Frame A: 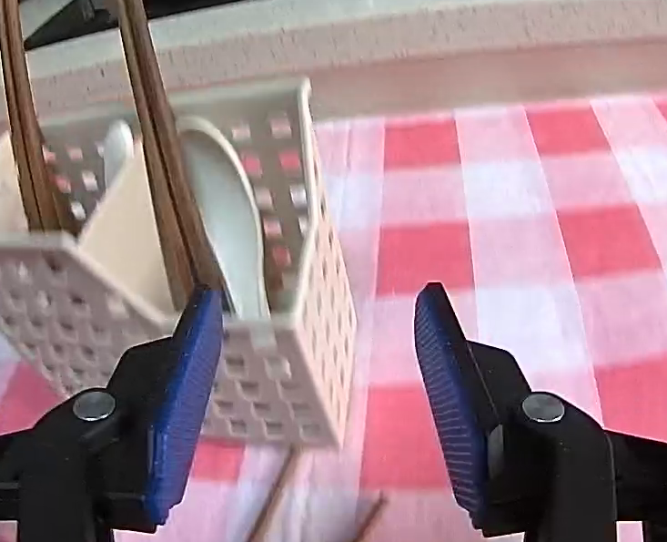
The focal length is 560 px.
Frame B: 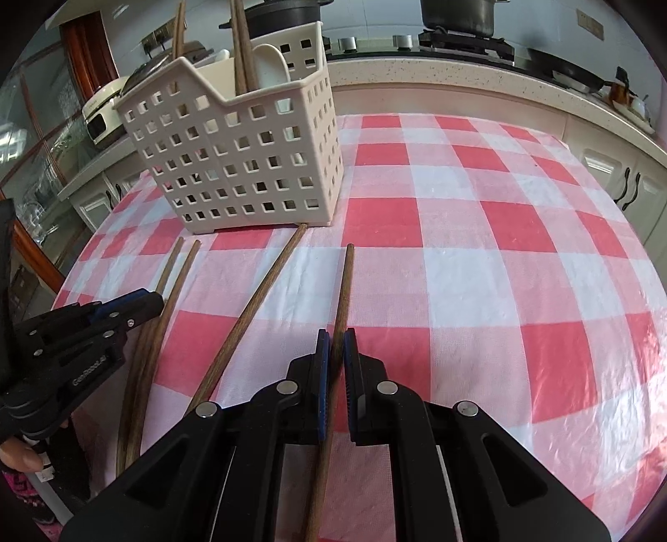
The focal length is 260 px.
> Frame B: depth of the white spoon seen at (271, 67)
143 millimeters or so.
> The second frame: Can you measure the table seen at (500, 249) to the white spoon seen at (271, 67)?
The distance is about 215 millimeters.
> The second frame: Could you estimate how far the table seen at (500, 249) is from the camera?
Maybe 152 millimeters.
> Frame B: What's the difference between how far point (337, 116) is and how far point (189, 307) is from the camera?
My estimate is 194 millimeters.
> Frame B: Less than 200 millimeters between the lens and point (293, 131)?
yes
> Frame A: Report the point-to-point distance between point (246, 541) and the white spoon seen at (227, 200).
Close to 150 millimeters.
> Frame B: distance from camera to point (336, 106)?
348 millimeters.
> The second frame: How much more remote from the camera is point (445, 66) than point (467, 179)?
Around 46 millimeters deeper.
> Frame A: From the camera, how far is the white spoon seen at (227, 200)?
221 millimeters or so.
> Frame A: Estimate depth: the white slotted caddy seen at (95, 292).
Estimated at 181 millimeters.
